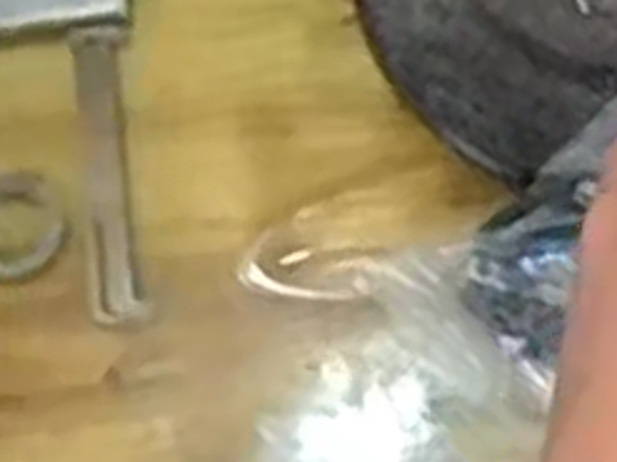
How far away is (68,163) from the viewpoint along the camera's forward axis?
0.706m

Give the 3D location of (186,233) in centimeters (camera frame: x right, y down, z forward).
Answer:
(-5.2, 0.1, 68.4)

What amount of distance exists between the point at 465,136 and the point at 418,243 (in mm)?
50

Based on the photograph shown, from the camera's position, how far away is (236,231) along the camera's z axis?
68.2 centimetres

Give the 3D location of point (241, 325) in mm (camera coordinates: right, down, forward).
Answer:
(-28, 40, 666)

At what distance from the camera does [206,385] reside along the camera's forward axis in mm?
664

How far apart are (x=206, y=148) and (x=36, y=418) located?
0.136 meters

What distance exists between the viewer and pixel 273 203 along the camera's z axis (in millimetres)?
685

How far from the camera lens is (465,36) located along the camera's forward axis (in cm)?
65.6

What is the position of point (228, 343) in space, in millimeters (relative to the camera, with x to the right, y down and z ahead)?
(-33, 47, 666)

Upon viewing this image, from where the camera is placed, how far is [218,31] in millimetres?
720

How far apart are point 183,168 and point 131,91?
46 mm

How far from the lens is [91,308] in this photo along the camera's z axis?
677 mm

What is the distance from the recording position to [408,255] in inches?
25.44

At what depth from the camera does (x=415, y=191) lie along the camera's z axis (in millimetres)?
678

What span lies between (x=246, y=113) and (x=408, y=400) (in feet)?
0.492

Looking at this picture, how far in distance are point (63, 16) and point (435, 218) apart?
0.619ft

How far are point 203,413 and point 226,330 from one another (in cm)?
3.5
